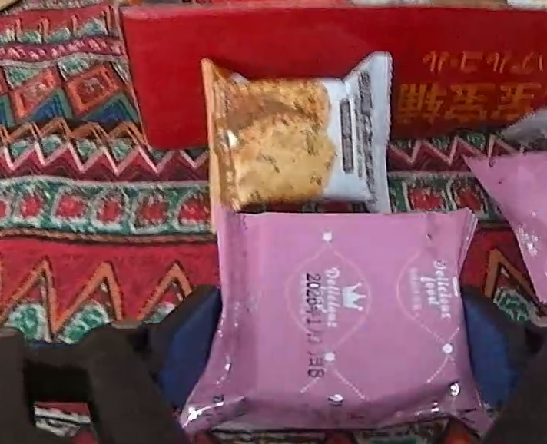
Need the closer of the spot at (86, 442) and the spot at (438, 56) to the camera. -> the spot at (86, 442)
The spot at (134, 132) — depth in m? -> 0.261 m
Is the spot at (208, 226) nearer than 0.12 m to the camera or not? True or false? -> false
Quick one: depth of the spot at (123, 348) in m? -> 0.096 m
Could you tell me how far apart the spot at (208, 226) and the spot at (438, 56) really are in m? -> 0.110 m
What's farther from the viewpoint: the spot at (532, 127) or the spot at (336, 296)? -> the spot at (532, 127)
